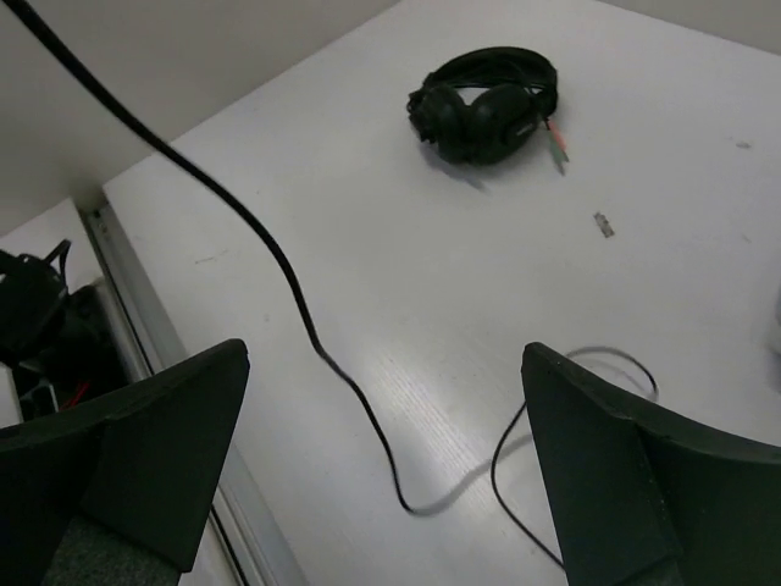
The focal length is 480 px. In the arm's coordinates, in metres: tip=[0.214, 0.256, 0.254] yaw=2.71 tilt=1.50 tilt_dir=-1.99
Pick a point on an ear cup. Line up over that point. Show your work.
Ear cup: at (503, 119)
Spot straight below the gripper: (472, 508)
Error right in the image ≈ 0.066 m
Error up in the image ≈ 0.344 m
Image right, in the arm's axes = (cos(yaw), sin(yaw)) = (cos(2.71), sin(2.71)) = (-0.908, 0.418)
Image up, in the arm's axes = (-sin(yaw), cos(yaw)) = (-0.418, -0.908)
Move = error right × image right + error up × image up = 0.066 × (-0.908, 0.418) + 0.344 × (-0.418, -0.908) = (-0.204, -0.285) m
New position = tip + move = (0.214, 0.256) + (-0.204, -0.285) = (0.010, -0.029) m
Distance to move = √((-0.204)² + (-0.285)²) = 0.350 m
Already lined up (within 0.02 m)? 0.350 ≥ 0.02, so no
